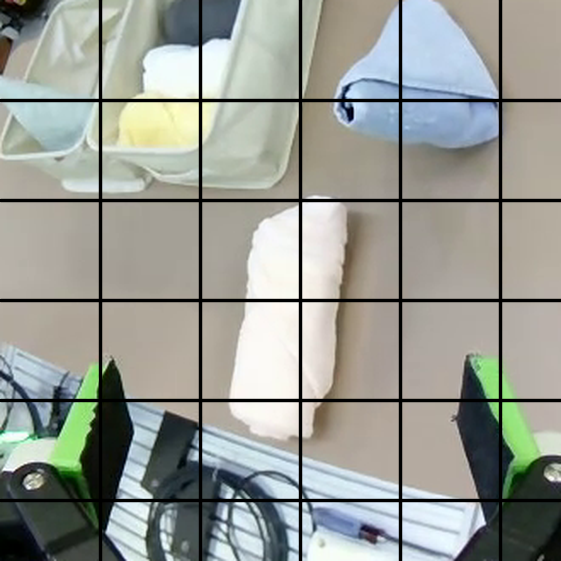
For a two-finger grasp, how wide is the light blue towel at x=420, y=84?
14.0 centimeters
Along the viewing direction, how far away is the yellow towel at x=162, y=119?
74.8 centimeters
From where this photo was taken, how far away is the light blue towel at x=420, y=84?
51.3 centimeters
